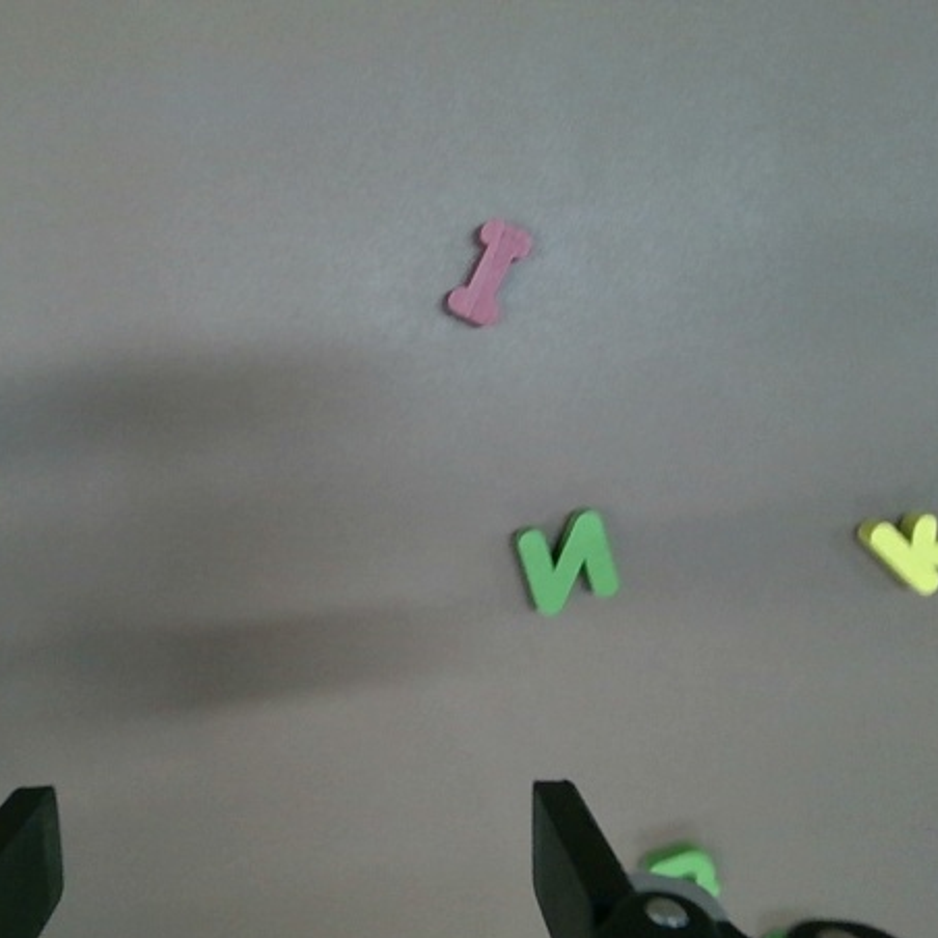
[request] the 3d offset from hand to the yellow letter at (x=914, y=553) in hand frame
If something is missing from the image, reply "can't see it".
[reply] right: 8 inches / up: 1 inch / forward: 5 inches
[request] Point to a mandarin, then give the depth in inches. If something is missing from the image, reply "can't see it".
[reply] can't see it
